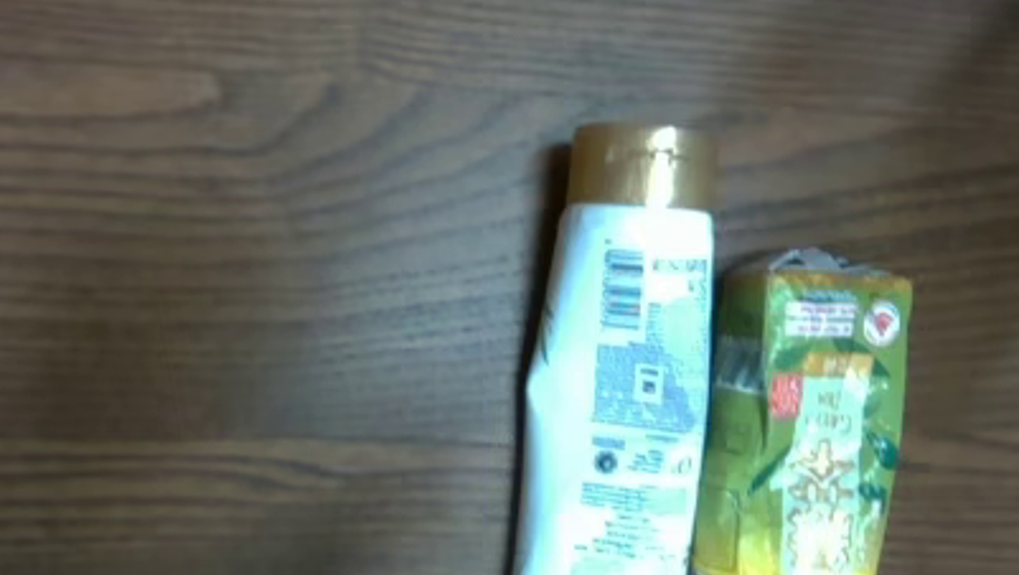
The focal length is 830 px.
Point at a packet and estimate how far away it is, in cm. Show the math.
Location: (801, 454)
Edge pixels: (706, 442), (898, 462)
Apparent size = √((898 − 706)² + (462 − 442)²) = 193 px
True size ≈ 6.4 cm
Depth = focal length × true size / apparent size = 830 × 6.4 / 193 = 27.5 cm
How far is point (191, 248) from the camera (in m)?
0.274
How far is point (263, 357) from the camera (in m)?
0.280
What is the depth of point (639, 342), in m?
0.263
